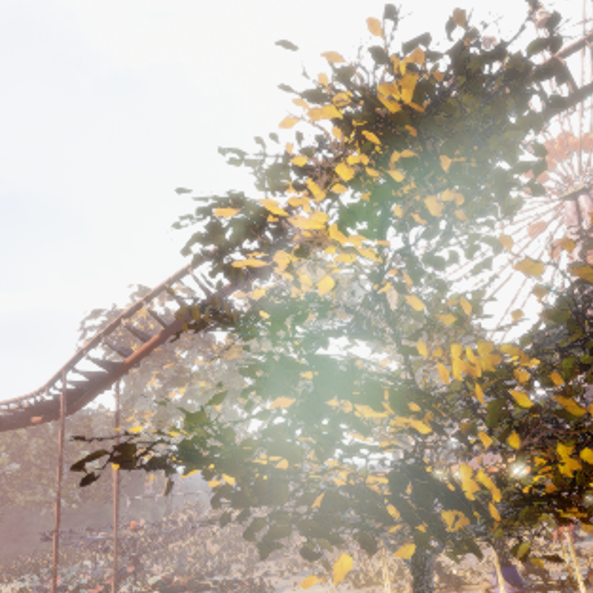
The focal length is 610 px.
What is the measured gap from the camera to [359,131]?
573cm

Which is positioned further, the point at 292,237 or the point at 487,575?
the point at 487,575

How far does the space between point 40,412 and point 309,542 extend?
80.5 ft

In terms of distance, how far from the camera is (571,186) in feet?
182

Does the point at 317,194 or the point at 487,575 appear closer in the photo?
the point at 317,194

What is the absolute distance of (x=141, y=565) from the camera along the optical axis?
34.0m

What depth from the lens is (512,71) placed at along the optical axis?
5.79 metres

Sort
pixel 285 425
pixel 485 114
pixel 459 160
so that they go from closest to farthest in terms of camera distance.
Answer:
pixel 285 425 < pixel 459 160 < pixel 485 114

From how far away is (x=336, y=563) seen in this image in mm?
5166

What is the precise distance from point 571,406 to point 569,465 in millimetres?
697

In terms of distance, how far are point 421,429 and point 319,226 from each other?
2150mm

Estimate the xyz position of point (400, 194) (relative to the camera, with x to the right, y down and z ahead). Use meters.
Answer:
(1.00, -1.03, 5.88)

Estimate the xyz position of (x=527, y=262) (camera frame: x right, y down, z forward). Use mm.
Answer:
(1780, -304, 4815)

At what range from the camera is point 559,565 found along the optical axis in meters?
40.3

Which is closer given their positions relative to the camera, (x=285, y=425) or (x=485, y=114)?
(x=285, y=425)

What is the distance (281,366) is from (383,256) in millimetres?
2397

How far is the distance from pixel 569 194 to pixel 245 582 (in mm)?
41051

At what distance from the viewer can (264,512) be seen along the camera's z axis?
6306 centimetres

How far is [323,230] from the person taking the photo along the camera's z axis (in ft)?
18.9

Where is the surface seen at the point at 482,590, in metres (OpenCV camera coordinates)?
(4.83, 7.57, 17.37)

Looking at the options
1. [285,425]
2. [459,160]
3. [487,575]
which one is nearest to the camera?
[285,425]

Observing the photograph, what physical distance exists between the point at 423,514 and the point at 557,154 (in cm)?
6043

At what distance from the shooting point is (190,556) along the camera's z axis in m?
61.7
